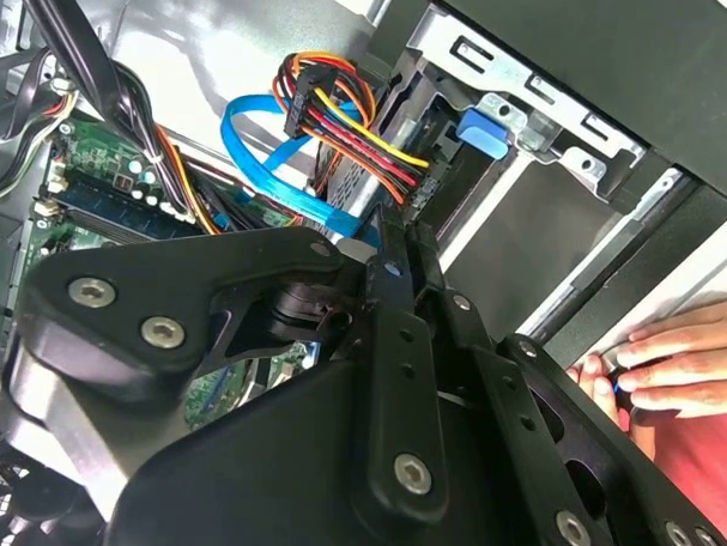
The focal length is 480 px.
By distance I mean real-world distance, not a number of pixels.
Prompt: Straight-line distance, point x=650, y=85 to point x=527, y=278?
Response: About 9.9 centimetres, straight-line.

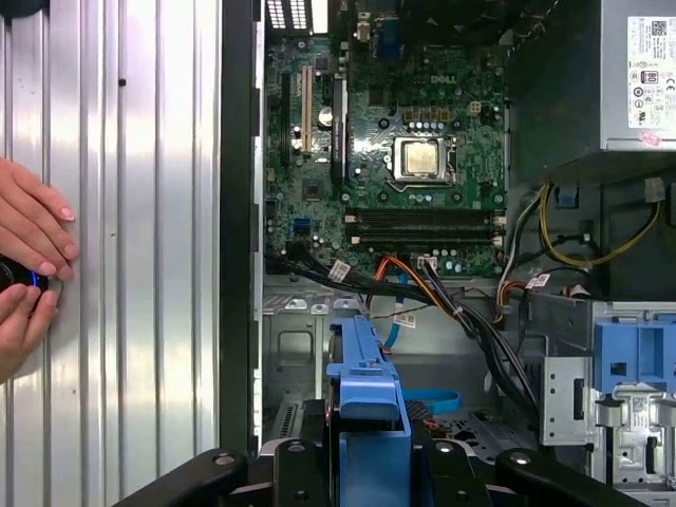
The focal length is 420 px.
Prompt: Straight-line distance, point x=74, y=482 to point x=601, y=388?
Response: About 50.1 centimetres, straight-line.

